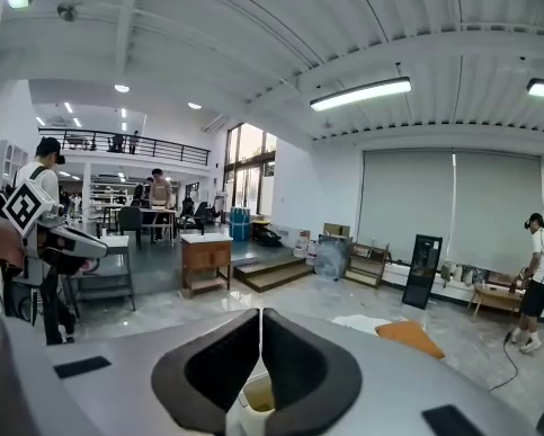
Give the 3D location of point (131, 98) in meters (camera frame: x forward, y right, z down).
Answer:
(4.167, -4.699, -4.190)

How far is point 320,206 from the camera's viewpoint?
12.523 ft

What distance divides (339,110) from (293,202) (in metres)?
2.351

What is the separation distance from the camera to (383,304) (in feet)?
6.779

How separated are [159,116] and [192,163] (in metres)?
2.598

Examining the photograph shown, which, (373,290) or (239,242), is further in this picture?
(239,242)

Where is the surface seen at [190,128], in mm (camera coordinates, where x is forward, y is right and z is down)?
(7056, -3697, -4185)

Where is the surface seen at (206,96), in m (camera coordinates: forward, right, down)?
(2.068, -0.896, -1.734)

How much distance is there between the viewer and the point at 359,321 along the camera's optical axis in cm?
135.3

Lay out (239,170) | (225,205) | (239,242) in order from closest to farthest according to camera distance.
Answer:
(239,242)
(239,170)
(225,205)

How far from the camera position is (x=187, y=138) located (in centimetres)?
706.6

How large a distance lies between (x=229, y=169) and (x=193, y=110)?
3.146 meters

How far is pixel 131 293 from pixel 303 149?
403.7 cm

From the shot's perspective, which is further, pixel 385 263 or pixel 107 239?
pixel 385 263

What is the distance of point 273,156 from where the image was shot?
5.269m

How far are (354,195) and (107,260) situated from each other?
4283mm

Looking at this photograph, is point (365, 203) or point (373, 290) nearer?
point (373, 290)

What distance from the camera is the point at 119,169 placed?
633.1cm

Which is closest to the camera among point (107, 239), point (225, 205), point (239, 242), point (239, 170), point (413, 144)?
point (107, 239)

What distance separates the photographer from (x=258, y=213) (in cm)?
566.9

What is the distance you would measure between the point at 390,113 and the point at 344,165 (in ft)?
4.544

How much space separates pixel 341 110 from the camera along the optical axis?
2511 mm

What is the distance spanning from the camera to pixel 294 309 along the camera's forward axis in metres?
1.941
